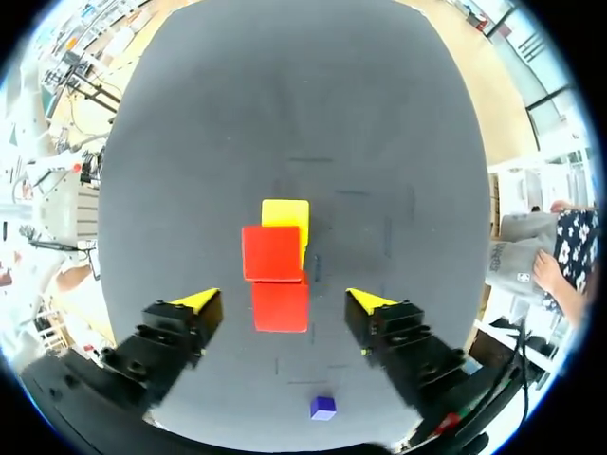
Operator: camera to the spot at pixel (237, 336) distance pls
Reply in plain English.
Robot: The scene depth at the spot at pixel (237, 336) is 22.2 centimetres.
Operator: Straight-line distance, the spot at pixel (183, 69) to the spot at pixel (347, 183)? Reply in plain English.
Robot: Measured in 3D, the distance from the spot at pixel (183, 69) to the spot at pixel (347, 183) is 32.3 centimetres.
Operator: Depth estimate for the spot at pixel (347, 183), please. Reply in plain English.
Robot: The spot at pixel (347, 183) lies at roughly 21.6 centimetres from the camera.
Operator: The spot at pixel (187, 247) is how far from the camera? Reply in plain English.
Robot: From the lens, the spot at pixel (187, 247) is about 22.5 centimetres away.
Operator: distance the spot at pixel (398, 254) and the spot at pixel (236, 229)
Reply in plain English.
Robot: The 3D distance between the spot at pixel (398, 254) and the spot at pixel (236, 229) comes to 19.3 centimetres.
Operator: What's the distance to the spot at pixel (236, 229) from the camera position? Reply in plain English.
Robot: Seen from the camera, the spot at pixel (236, 229) lies at a depth of 22.2 centimetres.
